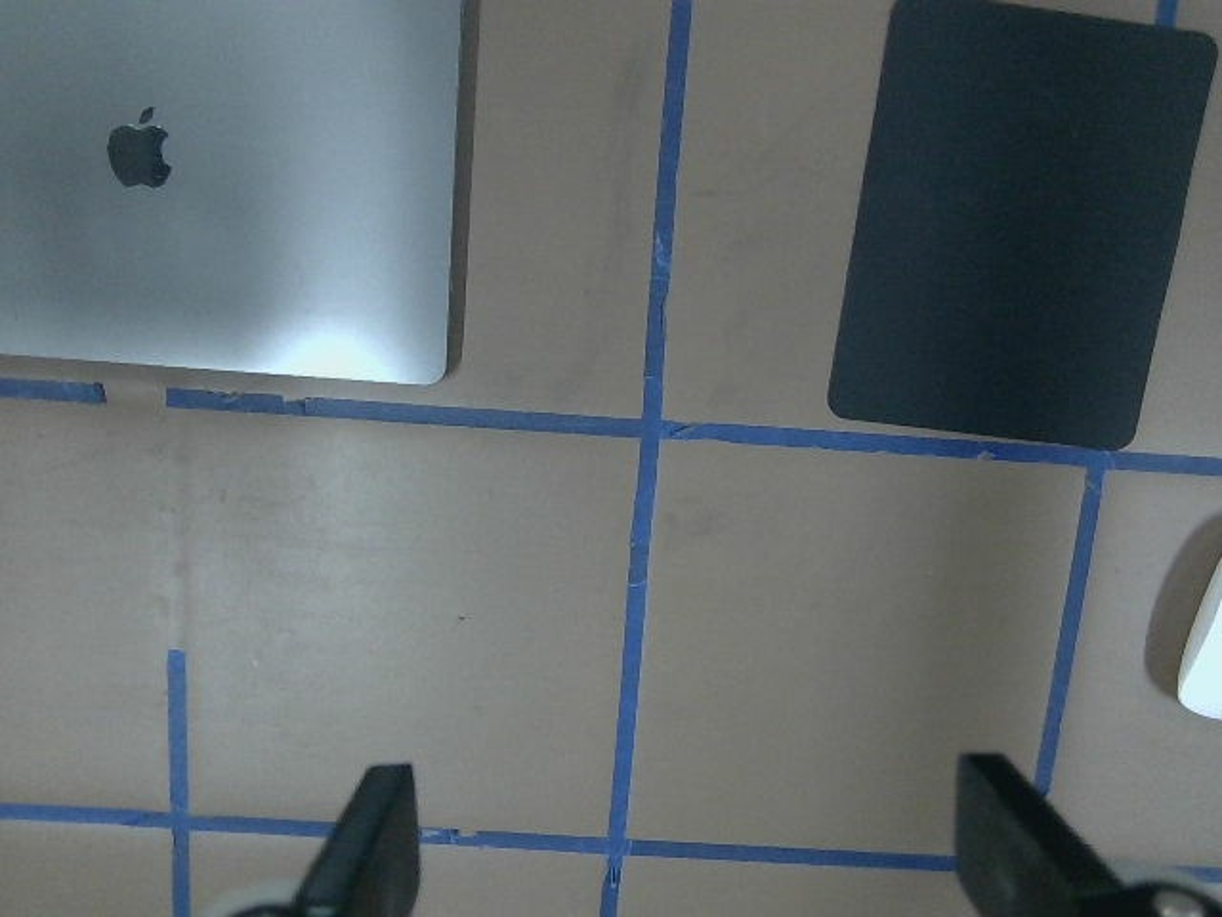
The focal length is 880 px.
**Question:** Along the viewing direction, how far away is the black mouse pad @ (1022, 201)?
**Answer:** 444 mm

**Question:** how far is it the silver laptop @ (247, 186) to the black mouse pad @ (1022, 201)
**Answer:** 385 mm

